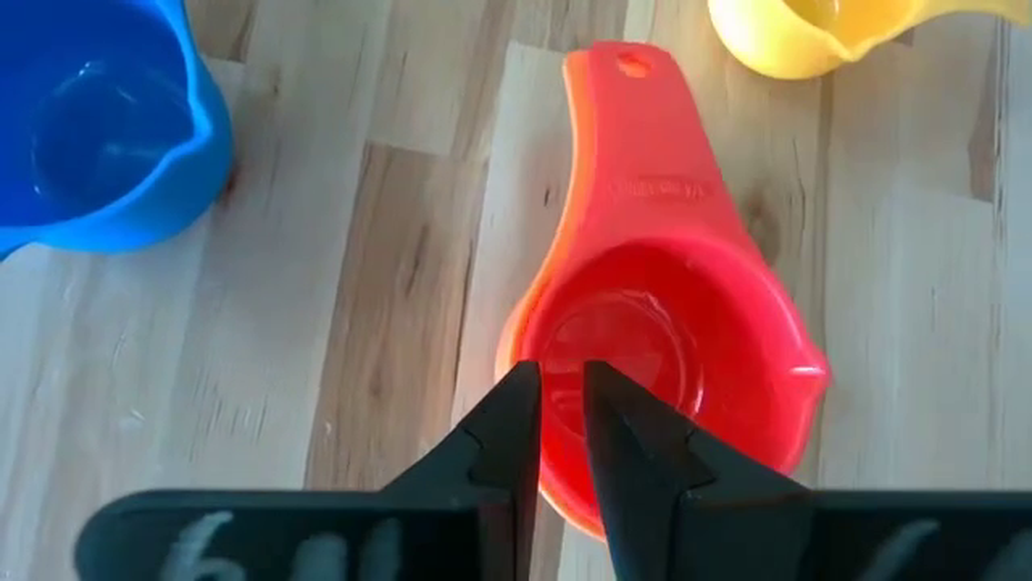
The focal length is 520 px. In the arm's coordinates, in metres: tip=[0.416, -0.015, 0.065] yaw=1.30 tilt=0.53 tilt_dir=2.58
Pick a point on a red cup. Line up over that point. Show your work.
Red cup: at (657, 297)
Going straight down, the gripper lands at: (515, 382)
Error right in the image ≈ 0.041 m
Error up in the image ≈ 0.027 m
Image right, in the arm's axes = (cos(yaw), sin(yaw)) = (cos(1.30), sin(1.30)) = (0.267, 0.964)
Image up, in the arm's axes = (-sin(yaw), cos(yaw)) = (-0.964, 0.267)
Move = error right × image right + error up × image up = 0.041 × (0.267, 0.964) + 0.027 × (-0.964, 0.267) = (-0.015, 0.047) m
Target = tip + move = (0.416, -0.015) + (-0.015, 0.047) = (0.401, 0.032) m
Distance to move = √((-0.015)² + 0.047²) = 0.049 m
Lined up already (within 0.02 m)? 0.049 ≥ 0.02, so no
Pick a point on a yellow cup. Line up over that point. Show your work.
Yellow cup: at (794, 37)
Going straight down, the gripper lands at: (515, 382)
Error right in the image ≈ 0.094 m
Error up in the image ≈ 0.118 m
Image right, in the arm's axes = (cos(yaw), sin(yaw)) = (cos(1.30), sin(1.30)) = (0.267, 0.964)
Image up, in the arm's axes = (-sin(yaw), cos(yaw)) = (-0.964, 0.267)
Move = error right × image right + error up × image up = 0.094 × (0.267, 0.964) + 0.118 × (-0.964, 0.267) = (-0.089, 0.122) m
Target = tip + move = (0.416, -0.015) + (-0.089, 0.122) = (0.327, 0.107) m
Distance to move = √((-0.089)² + 0.122²) = 0.151 m
Lined up already (within 0.02 m)? 0.151 ≥ 0.02, so no
